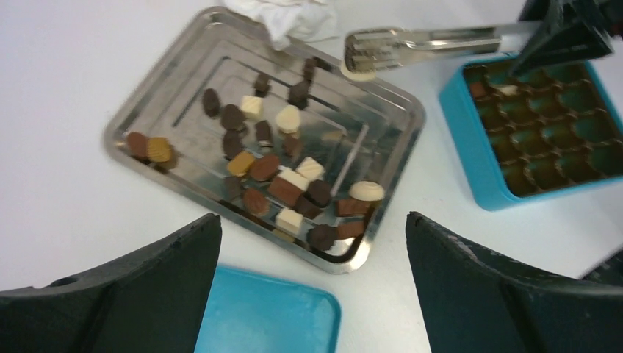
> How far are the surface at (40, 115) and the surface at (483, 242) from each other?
about 57.5 centimetres
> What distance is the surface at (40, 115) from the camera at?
about 39.6 centimetres
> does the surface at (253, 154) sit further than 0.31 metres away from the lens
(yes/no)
yes
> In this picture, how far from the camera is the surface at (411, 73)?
about 45.0 centimetres
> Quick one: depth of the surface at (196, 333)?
about 11.7 centimetres
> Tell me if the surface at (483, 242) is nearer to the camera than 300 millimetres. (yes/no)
no
